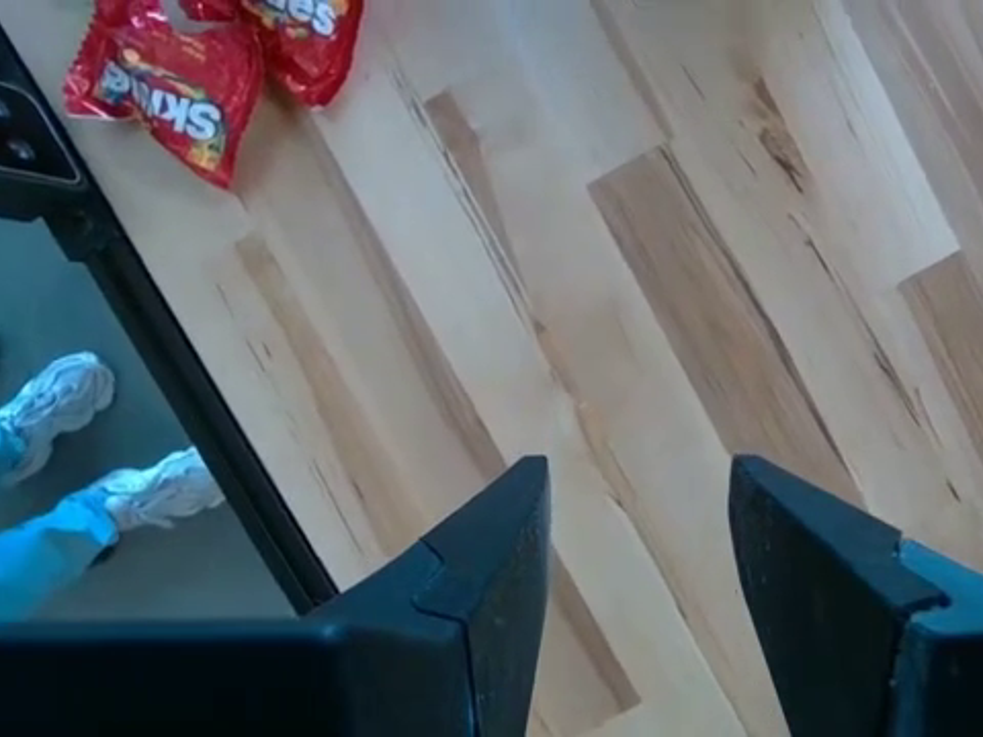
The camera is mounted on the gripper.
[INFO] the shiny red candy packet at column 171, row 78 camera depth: 0.255 metres
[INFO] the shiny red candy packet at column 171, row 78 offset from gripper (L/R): 0.173 metres left
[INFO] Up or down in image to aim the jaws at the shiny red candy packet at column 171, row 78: Up
